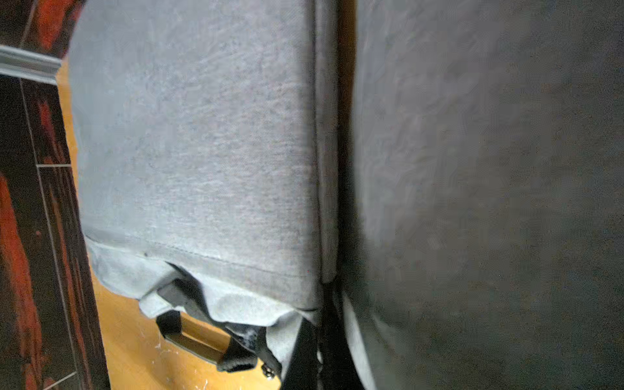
Operator: what is distance of the spot at <158, 183> to the camera
[a] 12.0 centimeters
[b] 6.1 centimeters
Robot: a
Operator: How far is the spot at <291, 306> from me, looking through this camera?
[a] 9.2 centimeters
[b] 6.2 centimeters
[c] 19.8 centimeters
[d] 13.5 centimeters
Robot: a
Operator: Where along the depth axis is the spot at <247, 181>, counting from the camera?
[a] 18.7 centimeters
[b] 40.8 centimeters
[c] 8.6 centimeters
Robot: c
Operator: I want to know how far the spot at <131, 96> is from the camera.
[a] 6.5 centimeters
[b] 4.5 centimeters
[c] 9.4 centimeters
[d] 13.5 centimeters
Robot: d
